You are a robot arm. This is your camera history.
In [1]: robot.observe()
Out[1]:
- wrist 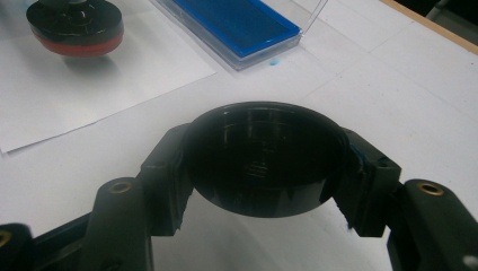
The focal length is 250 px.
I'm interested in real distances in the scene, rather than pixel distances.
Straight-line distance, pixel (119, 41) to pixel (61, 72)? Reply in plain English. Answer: That's roughly 2.1 inches.
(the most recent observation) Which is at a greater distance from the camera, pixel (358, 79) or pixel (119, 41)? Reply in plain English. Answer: That would be pixel (358, 79).
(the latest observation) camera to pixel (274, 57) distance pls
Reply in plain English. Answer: Approximately 9.3 inches.
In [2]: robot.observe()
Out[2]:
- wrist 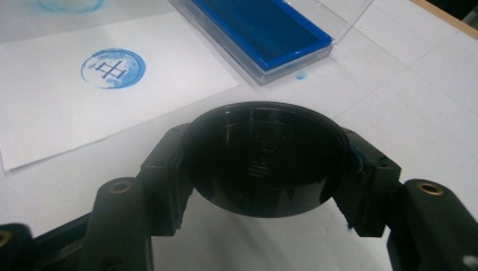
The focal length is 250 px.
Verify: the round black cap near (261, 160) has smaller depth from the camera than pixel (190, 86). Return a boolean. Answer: True
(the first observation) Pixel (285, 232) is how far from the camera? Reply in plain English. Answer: Roughly 5.5 inches.
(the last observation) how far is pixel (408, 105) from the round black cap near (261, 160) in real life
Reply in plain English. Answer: 7.5 inches or so.
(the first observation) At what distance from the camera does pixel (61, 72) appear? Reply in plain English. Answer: I'd estimate 6.9 inches.
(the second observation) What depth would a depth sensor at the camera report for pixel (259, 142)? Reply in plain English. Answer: That's 3.4 inches.
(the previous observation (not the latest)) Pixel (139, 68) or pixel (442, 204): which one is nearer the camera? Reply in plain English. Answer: Pixel (442, 204) is closest.
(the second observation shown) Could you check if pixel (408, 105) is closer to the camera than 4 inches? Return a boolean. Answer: False
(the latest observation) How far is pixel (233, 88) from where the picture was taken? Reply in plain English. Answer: Estimated at 7.3 inches.
